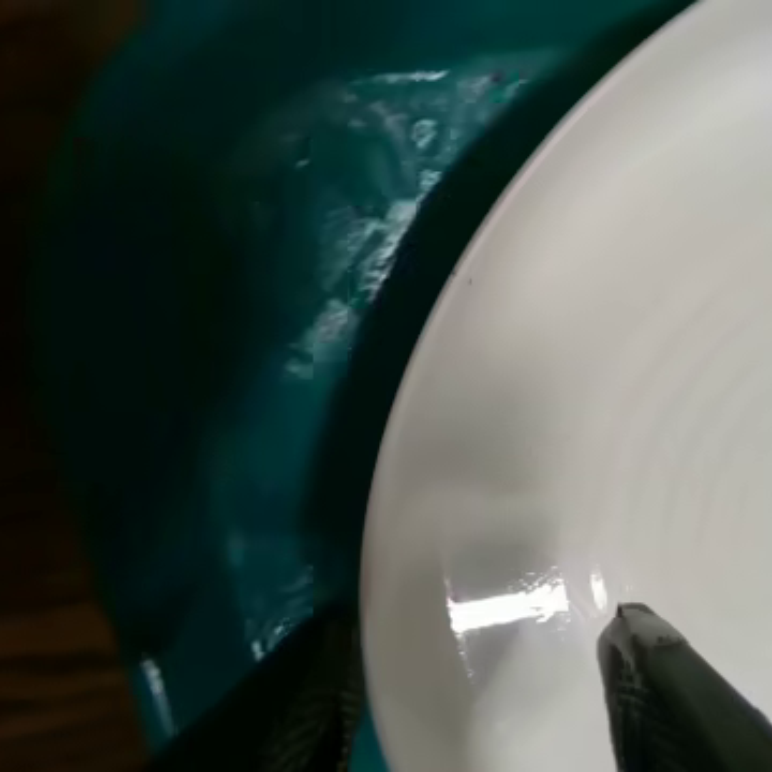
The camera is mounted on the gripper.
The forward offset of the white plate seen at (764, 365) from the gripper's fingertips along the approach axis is 3 cm.
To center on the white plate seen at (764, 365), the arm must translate right.
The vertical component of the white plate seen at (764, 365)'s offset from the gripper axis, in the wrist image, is 3 cm up.
